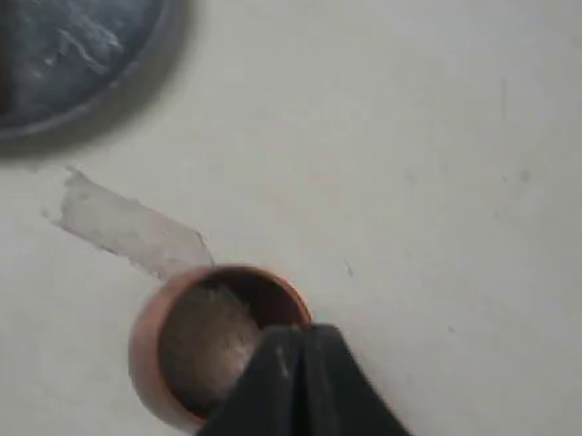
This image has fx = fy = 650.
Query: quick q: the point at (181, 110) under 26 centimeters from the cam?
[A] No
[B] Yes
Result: [A] No
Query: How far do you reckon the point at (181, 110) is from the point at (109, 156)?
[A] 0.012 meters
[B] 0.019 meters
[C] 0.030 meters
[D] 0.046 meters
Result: [D] 0.046 meters
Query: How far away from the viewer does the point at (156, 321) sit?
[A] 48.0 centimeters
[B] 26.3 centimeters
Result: [B] 26.3 centimeters
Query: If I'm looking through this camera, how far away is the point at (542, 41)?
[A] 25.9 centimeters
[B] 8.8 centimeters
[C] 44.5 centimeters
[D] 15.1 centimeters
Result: [C] 44.5 centimeters
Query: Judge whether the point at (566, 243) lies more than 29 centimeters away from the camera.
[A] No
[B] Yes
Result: [B] Yes
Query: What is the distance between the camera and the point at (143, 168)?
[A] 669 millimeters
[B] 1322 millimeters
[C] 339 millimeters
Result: [C] 339 millimeters
